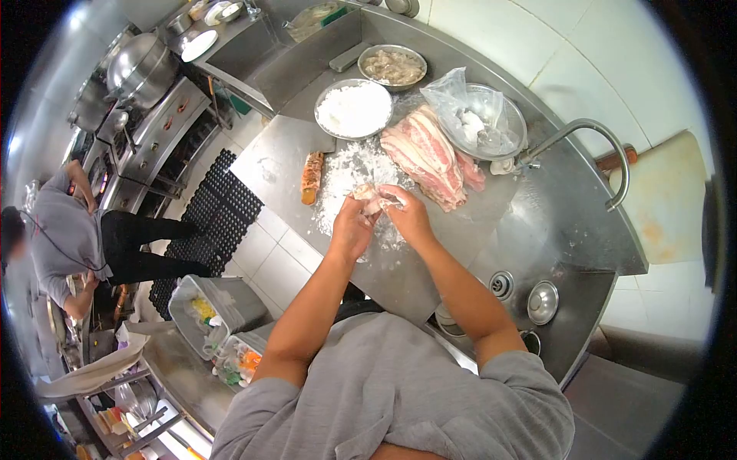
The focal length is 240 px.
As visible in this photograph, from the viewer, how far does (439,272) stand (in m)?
0.388

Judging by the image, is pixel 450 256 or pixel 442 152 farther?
pixel 442 152

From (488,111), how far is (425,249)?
37.2 cm

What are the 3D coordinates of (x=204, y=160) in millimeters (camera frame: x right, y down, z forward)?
(-1155, -541, 1406)

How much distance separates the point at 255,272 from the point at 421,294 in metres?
1.157

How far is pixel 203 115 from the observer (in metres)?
1.189

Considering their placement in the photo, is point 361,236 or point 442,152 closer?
point 361,236

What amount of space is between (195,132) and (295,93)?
1215mm

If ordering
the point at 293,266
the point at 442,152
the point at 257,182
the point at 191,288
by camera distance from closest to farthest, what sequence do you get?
the point at 442,152 < the point at 257,182 < the point at 191,288 < the point at 293,266

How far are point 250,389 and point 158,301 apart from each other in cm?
197.6

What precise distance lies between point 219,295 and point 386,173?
93.4cm

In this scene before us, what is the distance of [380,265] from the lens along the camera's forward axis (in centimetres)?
49.9

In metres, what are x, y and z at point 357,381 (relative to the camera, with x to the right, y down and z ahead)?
(-0.004, 0.176, 0.241)

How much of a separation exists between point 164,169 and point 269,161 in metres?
1.253

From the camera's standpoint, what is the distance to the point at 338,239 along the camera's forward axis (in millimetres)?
403

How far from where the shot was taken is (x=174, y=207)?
4.653 ft

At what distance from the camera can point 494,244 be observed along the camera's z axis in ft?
2.573

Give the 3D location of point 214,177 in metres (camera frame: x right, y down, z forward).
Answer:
(-1.056, -0.401, 1.444)

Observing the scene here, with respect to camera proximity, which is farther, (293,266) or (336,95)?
(293,266)

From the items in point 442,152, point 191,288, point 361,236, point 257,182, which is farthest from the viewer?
point 191,288

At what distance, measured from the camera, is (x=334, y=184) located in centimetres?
51.9

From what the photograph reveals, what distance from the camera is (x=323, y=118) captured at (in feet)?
1.510

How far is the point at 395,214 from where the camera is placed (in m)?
0.412
